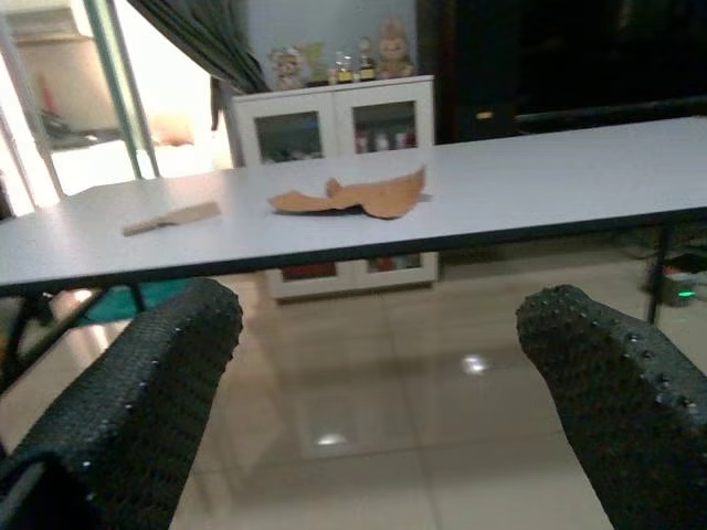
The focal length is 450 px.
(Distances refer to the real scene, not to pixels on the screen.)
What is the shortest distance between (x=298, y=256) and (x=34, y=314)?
511 millimetres

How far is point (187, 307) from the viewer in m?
0.083

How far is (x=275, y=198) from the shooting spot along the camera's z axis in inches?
28.86

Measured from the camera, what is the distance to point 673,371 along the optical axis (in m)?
0.064

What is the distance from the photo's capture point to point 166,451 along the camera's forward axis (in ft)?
0.227

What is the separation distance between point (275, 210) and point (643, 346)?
2.213 feet

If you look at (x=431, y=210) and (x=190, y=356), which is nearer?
(x=190, y=356)

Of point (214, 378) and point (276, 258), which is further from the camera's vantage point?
point (276, 258)

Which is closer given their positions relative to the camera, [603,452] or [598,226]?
[603,452]

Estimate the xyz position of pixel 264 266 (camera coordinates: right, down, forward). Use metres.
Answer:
(-0.105, 0.008, 0.556)

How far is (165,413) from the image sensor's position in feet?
0.224

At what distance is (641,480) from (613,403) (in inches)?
0.46

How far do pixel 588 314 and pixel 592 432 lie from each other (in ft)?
0.069

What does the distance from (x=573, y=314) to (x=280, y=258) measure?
484 mm

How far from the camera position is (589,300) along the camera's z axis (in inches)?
3.49

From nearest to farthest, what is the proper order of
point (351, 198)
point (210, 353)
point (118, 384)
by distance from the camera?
point (118, 384), point (210, 353), point (351, 198)

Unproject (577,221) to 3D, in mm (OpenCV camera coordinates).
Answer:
(282, -48, 540)

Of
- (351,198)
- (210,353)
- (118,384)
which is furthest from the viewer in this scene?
(351,198)

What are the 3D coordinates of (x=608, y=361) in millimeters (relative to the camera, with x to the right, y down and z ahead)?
(44, 17, 75)

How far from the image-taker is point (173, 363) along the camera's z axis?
0.071m

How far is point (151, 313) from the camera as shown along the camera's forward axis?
80 millimetres

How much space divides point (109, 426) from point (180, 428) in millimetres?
18

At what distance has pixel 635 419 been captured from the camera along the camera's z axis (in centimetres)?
6.7
